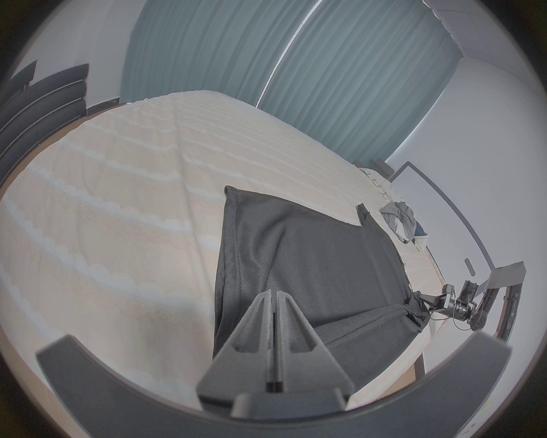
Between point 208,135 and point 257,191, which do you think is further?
point 208,135

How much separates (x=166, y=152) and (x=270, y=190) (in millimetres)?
211

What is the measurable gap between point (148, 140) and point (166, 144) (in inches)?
1.71

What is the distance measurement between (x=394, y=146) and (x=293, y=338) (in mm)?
2325

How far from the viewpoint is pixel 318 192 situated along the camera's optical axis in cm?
40.6

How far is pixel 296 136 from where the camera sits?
0.799 metres

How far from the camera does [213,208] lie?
0.644 feet

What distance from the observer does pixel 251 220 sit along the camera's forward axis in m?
0.205

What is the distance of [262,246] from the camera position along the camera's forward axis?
186mm

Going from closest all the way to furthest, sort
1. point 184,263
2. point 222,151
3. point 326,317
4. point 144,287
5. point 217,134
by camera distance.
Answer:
point 144,287
point 184,263
point 326,317
point 222,151
point 217,134

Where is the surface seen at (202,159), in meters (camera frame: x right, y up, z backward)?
(-0.134, 0.114, -0.255)

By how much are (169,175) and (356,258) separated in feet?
1.252

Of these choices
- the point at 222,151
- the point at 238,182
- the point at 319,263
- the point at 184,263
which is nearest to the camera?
the point at 184,263

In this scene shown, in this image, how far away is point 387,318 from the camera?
20.7cm

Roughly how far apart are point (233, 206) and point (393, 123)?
210.8cm

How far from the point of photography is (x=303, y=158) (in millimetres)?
552

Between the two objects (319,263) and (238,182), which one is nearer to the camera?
(319,263)

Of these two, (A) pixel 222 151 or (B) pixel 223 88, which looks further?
(B) pixel 223 88

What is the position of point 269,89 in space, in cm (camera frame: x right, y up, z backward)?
(-3.7, 124.0, -113.6)

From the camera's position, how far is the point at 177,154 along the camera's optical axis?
8.77 inches

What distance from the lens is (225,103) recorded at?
0.646 metres

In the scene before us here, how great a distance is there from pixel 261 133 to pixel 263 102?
1.087 metres

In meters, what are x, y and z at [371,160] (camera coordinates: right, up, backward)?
(1.312, 0.773, -1.655)
